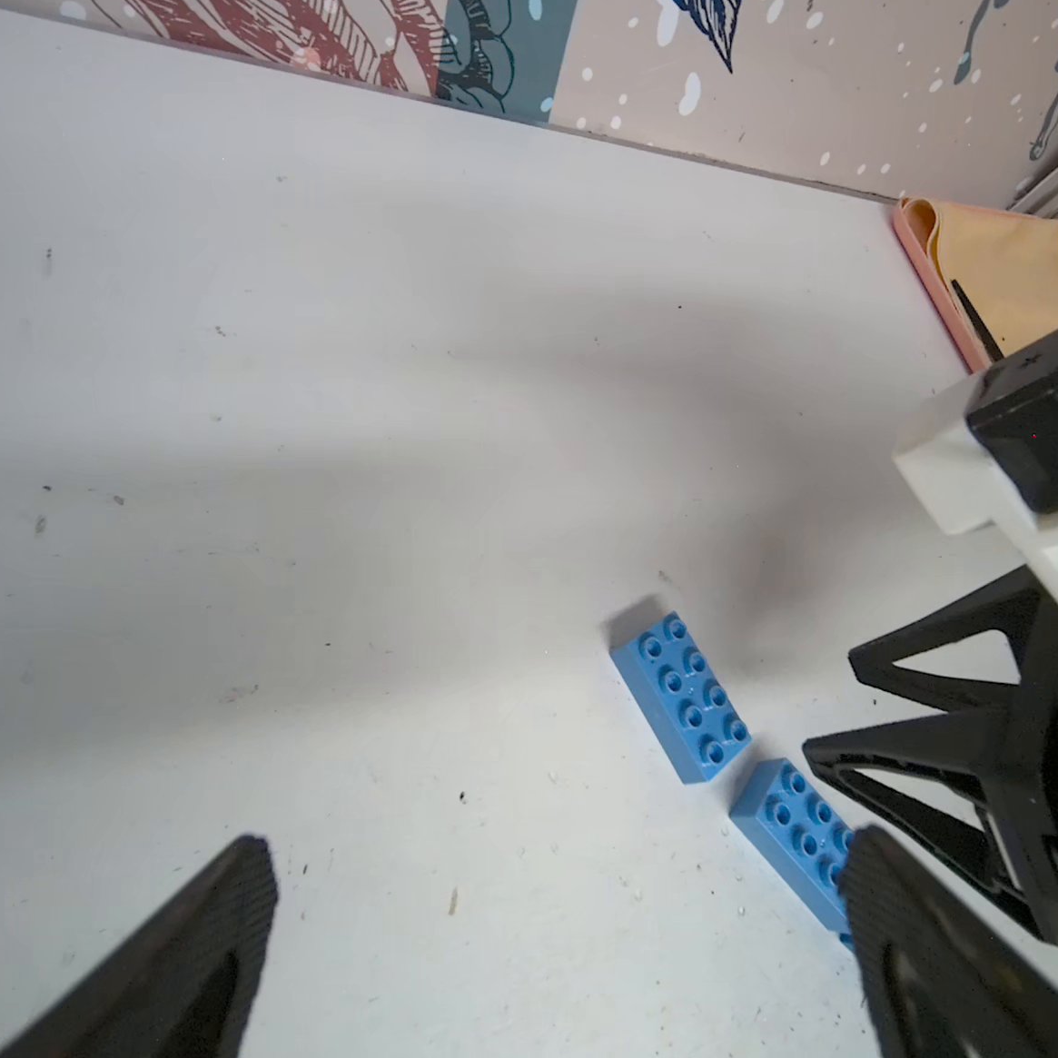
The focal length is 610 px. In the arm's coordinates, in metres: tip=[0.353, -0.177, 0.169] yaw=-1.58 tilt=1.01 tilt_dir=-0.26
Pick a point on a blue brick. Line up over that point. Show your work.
Blue brick: pixel (662, 667)
Spot straight below the gripper: (396, 858)
Gap right in the image ≈ 0.100 m
Gap up in the image ≈ 0.068 m
Image right, in the arm's axes = (cos(yaw), sin(yaw)) = (cos(-1.58), sin(-1.58)) = (-0.009, -1.000)
Image up, in the arm's axes = (-sin(yaw), cos(yaw)) = (1.000, -0.009)
Move = gap right × image right + gap up × image up = 0.100 × (-0.009, -1.000) + 0.068 × (1.000, -0.009) = (0.067, -0.101) m
New position = tip + move = (0.353, -0.177) + (0.067, -0.101) = (0.420, -0.278) m
Length of the move = √(0.067² + (-0.101)²) = 0.121 m
Lined up to begin with (within 0.02 m)? 0.121 ≥ 0.02, so no
